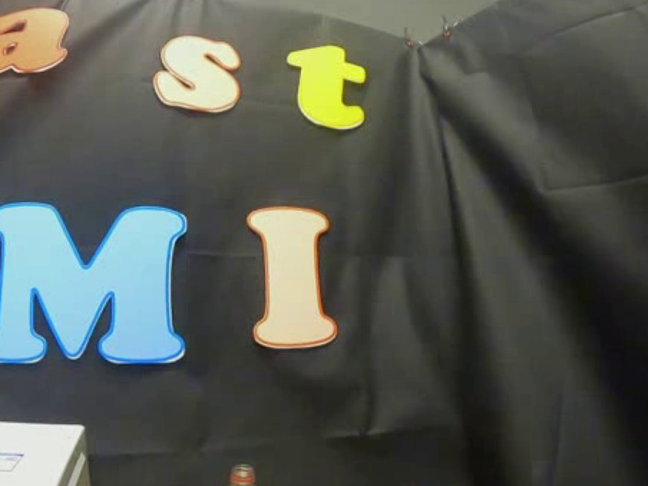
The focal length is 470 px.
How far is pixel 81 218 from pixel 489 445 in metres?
0.891

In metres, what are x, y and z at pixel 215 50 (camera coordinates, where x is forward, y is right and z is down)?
(0.940, -0.227, -0.501)

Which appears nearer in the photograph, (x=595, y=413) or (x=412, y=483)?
(x=595, y=413)

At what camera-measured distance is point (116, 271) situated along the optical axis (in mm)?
711

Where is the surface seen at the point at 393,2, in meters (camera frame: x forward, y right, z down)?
(1.383, 0.253, -0.954)

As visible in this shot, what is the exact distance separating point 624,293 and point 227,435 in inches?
28.55

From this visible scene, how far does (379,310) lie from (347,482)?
0.389 m

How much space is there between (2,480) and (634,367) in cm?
86.8

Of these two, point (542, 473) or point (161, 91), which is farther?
point (161, 91)

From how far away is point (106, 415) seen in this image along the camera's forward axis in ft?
2.064

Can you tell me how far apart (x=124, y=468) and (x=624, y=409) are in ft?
2.765

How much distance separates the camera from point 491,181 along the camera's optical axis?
36.17 inches

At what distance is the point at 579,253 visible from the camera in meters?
0.721

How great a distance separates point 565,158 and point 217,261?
0.677 meters

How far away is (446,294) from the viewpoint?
2.990 ft

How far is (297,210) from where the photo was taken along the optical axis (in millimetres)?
895

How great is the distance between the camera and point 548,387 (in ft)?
2.378

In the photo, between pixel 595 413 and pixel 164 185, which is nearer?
pixel 595 413

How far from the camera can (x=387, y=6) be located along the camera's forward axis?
1.353m

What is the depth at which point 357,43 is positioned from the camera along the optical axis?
1140mm

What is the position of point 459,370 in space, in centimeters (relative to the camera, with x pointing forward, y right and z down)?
(87.7, 28.2, 28.5)
